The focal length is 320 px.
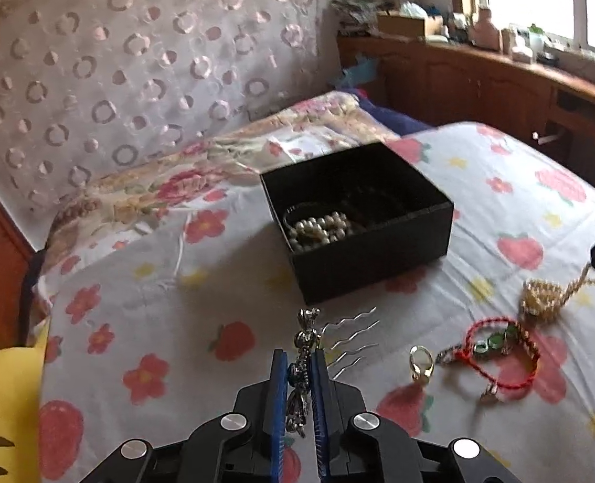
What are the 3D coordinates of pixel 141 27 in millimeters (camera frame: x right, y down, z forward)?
(-871, -1257, 1385)

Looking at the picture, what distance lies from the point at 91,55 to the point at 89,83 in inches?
6.74

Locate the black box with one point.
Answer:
(368, 237)

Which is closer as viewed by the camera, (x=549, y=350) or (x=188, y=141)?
(x=549, y=350)

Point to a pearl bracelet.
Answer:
[542, 297]

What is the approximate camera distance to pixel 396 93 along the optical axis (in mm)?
1726

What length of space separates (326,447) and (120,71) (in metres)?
2.032

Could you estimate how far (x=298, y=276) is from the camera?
21.9 centimetres

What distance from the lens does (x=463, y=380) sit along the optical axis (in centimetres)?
17.4

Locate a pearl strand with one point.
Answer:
(318, 232)

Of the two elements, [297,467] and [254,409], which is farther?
[297,467]

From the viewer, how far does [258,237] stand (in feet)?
1.048

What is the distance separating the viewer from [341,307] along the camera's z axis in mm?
237

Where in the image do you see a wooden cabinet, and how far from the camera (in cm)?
[510, 85], 104.6 cm

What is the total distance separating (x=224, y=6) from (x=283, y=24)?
393 mm

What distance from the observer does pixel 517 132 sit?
3.702 feet

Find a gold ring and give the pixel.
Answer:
[421, 361]

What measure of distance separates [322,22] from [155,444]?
2329 millimetres

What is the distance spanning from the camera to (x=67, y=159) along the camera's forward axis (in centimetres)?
156.9

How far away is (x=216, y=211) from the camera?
1.213ft

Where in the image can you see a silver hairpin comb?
(308, 342)

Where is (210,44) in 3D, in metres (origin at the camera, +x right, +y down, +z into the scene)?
(-0.515, -1.204, 1.640)
